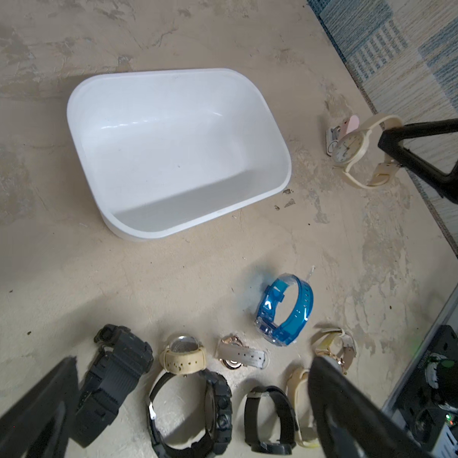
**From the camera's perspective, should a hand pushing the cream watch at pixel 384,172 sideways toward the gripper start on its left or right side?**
right

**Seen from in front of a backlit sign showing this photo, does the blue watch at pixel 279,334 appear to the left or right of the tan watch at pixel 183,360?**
right

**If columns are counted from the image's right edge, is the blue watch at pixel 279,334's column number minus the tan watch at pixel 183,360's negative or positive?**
negative

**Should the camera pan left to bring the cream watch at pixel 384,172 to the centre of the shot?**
no

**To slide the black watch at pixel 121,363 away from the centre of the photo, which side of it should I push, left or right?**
right

